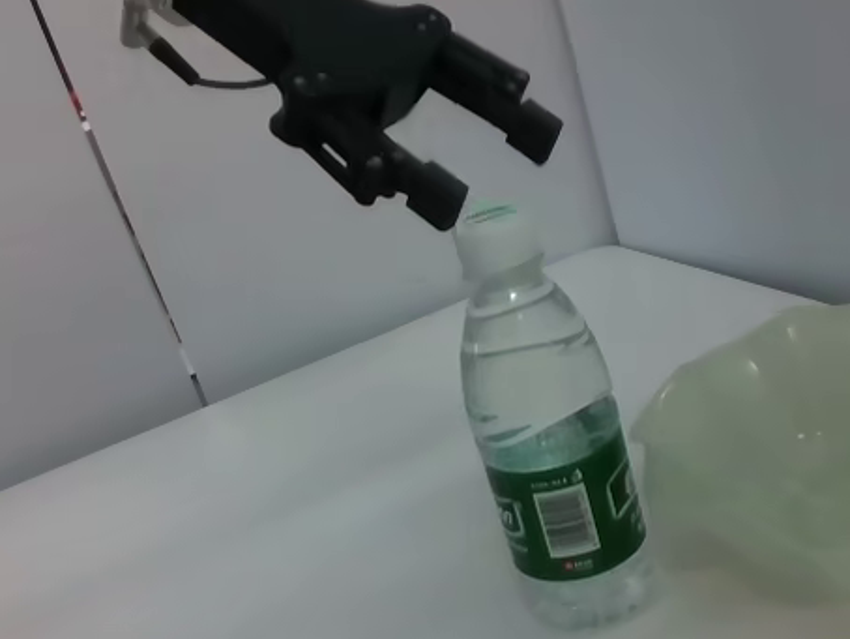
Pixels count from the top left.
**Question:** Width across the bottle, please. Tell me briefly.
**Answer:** It measures about 2.3 in.

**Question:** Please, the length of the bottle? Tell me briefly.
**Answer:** Estimated 7.1 in.

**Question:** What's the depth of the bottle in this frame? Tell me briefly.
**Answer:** Roughly 17.4 in.

